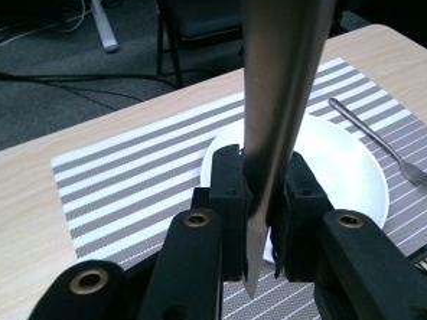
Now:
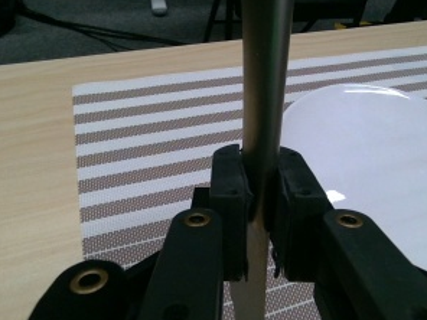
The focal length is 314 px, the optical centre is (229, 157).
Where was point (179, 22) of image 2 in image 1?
[132, 54]
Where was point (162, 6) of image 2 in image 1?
[112, 43]
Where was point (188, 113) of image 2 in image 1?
[140, 162]
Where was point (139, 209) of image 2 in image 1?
[116, 240]
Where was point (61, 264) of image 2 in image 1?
hidden
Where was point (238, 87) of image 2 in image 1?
[175, 133]
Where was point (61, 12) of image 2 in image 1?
[17, 67]
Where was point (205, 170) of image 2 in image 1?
[158, 203]
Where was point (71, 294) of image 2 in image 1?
on the gripper
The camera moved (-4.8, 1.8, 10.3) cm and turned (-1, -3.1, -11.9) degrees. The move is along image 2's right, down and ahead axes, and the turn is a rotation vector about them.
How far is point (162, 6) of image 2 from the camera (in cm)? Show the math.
Same point in image 1: (112, 43)
Lens distortion: small
Without the rotation = (112, 43) rotated by (1, 3.1, 11.9) degrees = (156, 19)
Disparity in y = 19 - 6 = 13 px
Pixels from centre = 19 - 157 = -138 px
Depth = (focal length · move down - pixels from centre · move ahead) / disparity = (314 · 1.8 - (-138) · 10.3) / 13 = (565.2 - (-1421.4)) / 13 = 1986.6 / 13 = 152.8 cm
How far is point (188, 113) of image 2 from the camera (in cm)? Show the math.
Same point in image 1: (140, 162)
Lens distortion: small
Without the rotation = (140, 162) rotated by (1, 3.1, 11.9) degrees = (159, 140)
Disparity in x = 159 - 188 = -29 px
Pixels from centre = 159 - 229 = -70 px
Depth = (focal length · move right - pixels from centre · move ahead) / disparity = (314 · (-4.8) - (-70) · 10.3) / (-29) = (-1507.2 - (-721)) / (-29) = -786.2 / (-29) = 27.1 cm
